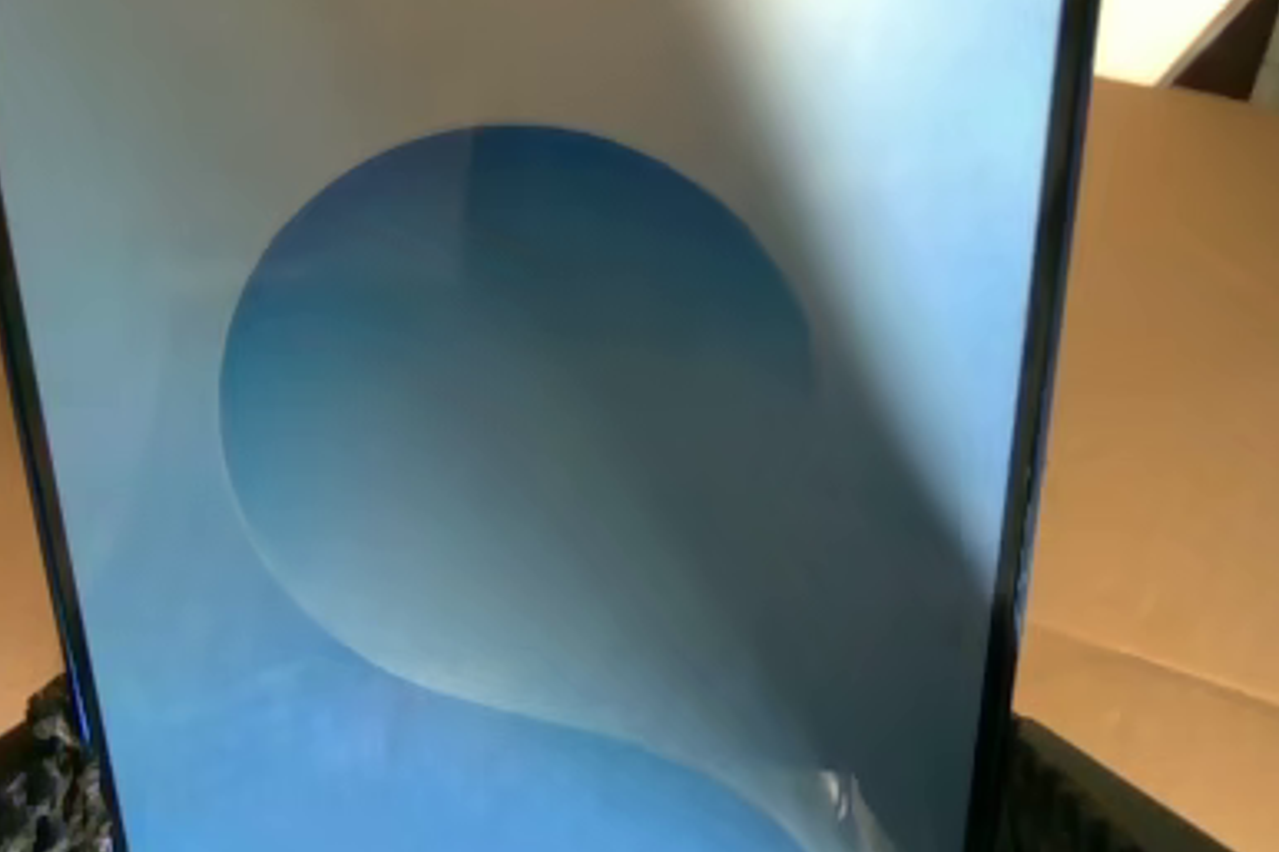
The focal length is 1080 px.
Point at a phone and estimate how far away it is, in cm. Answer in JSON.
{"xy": [518, 117], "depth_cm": 7.4}
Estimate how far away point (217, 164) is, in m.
0.076
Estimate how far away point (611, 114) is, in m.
0.074
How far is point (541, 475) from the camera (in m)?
0.082
